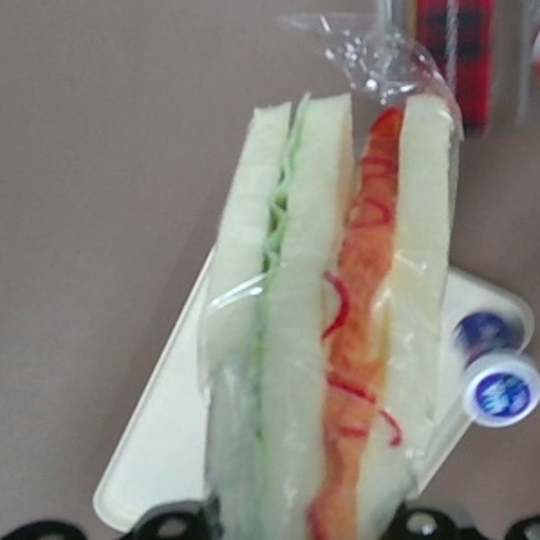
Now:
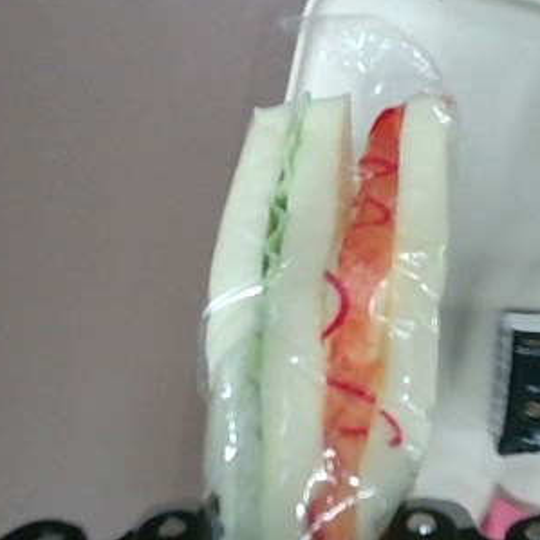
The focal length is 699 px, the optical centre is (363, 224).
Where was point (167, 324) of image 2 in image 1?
[112, 351]
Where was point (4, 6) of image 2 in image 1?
[50, 158]
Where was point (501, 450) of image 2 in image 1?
hidden
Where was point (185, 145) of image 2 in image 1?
[145, 256]
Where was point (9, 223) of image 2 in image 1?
[24, 276]
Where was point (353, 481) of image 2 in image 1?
moved
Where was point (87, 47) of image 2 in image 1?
[97, 192]
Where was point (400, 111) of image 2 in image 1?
moved
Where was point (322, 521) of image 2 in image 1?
moved
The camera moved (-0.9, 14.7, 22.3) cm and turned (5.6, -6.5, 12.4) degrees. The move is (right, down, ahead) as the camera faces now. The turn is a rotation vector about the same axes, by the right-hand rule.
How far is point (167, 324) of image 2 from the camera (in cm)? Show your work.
Same point in image 1: (112, 351)
Lens distortion: small
Without the rotation = (112, 351) rotated by (-5.6, 6.5, -12.4) degrees = (232, 460)
Disparity in y = 460 - 324 = 136 px
Pixels from centre = 460 - 224 = 236 px
Depth = (focal length * move down - pixels from centre * move ahead) / disparity = (699 * 14.7 - 236 * 22.3) / 136 = (10275.3 - 5262.8) / 136 = 5012.5 / 136 = 36.9 cm
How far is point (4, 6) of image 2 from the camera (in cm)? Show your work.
Same point in image 1: (50, 158)
Lens distortion: small
Without the rotation = (50, 158) rotated by (-5.6, 6.5, -12.4) degrees = (141, 285)
Disparity in y = 285 - 6 = 279 px
Pixels from centre = 285 - 224 = 61 px
Depth = (focal length * move down - pixels from centre * move ahead) / disparity = (699 * 14.7 - 61 * 22.3) / 279 = (10275.3 - 1360.3) / 279 = 8915 / 279 = 32.0 cm
